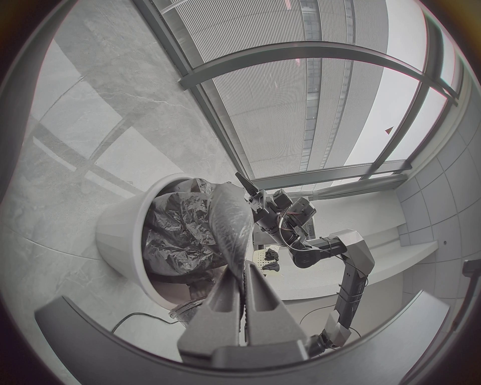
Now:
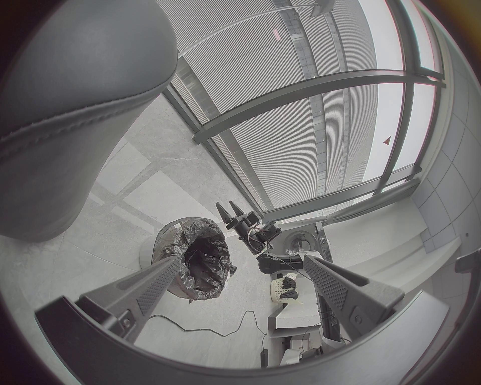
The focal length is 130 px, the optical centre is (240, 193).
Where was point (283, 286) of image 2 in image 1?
[266, 258]
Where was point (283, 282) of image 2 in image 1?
[266, 254]
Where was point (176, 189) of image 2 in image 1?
[151, 140]
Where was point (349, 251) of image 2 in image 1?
[329, 229]
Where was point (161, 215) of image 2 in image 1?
[129, 174]
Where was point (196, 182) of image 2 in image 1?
[179, 134]
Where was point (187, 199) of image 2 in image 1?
[165, 155]
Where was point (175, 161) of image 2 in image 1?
[153, 103]
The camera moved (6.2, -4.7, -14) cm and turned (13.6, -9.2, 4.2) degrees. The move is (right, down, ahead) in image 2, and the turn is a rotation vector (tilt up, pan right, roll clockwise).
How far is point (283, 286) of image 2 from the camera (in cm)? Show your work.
Same point in image 1: (266, 258)
Lens distortion: too large to triangulate
Depth ≈ 128.7 cm
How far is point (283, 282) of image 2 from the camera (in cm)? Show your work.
Same point in image 1: (266, 254)
Lens distortion: too large to triangulate
Depth ≈ 131.2 cm
